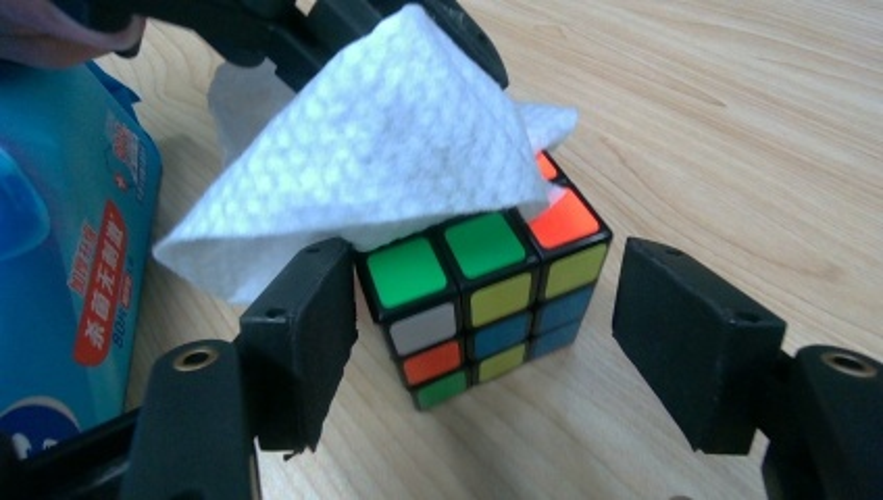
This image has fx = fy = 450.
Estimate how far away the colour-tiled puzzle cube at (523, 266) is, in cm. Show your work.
Actual size ≈ 4.8 cm
Endpoints: (388, 343), (602, 222)
Apparent size = sqrt((602 - 388)^2 + (343 - 222)^2) = 246 px
Distance from the camera = focal length * actual size / apparent size = 450 * 4.8 / 246 = 8.8 cm
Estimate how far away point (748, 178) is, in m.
0.181
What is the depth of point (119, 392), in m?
0.134
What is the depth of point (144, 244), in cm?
17.2
